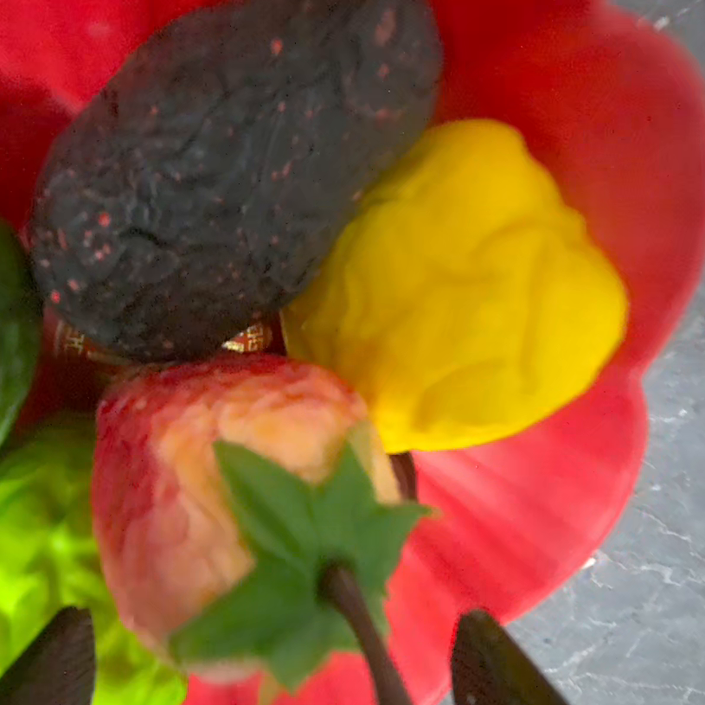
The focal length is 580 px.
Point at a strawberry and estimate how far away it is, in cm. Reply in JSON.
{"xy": [253, 521], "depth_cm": 8.0}
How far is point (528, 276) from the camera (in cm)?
10.1
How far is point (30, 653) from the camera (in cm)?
8.0
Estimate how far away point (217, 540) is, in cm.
8.0
